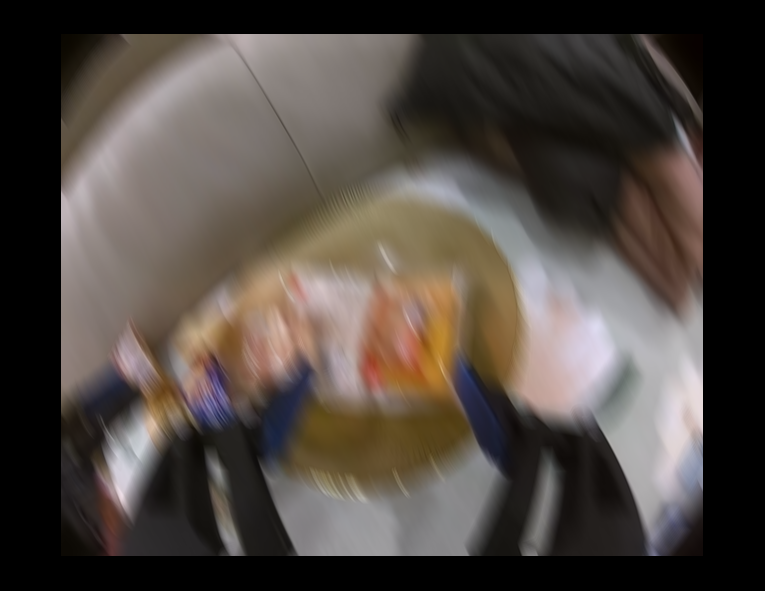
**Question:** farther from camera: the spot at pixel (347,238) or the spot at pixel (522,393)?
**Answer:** spot at pixel (347,238)

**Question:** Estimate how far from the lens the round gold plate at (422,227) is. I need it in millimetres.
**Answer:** 231

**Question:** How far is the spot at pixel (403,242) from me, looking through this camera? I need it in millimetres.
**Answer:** 241

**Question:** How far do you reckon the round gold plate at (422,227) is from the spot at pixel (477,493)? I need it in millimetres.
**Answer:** 254

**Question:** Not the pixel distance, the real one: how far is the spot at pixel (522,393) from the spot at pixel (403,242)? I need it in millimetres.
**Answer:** 187

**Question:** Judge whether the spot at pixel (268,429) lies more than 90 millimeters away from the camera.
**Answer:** no

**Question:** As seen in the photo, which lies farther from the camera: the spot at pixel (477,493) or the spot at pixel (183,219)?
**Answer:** spot at pixel (183,219)

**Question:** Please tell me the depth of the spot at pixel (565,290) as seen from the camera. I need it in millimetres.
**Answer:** 227

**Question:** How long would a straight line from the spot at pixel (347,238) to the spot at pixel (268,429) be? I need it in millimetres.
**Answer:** 215

